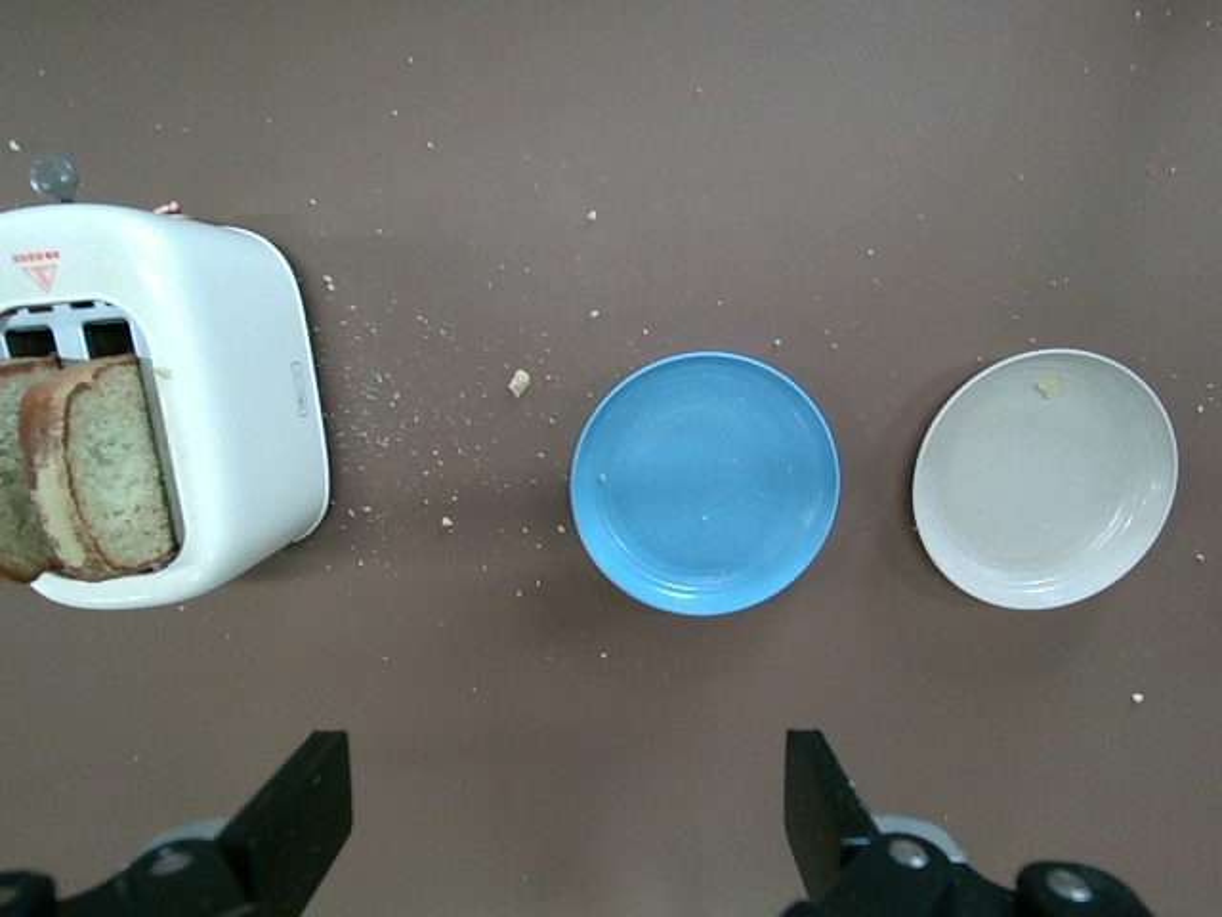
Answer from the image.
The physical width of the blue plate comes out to 20 centimetres.
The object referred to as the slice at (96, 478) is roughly 10 centimetres long.
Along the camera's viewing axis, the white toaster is 38 centimetres out.
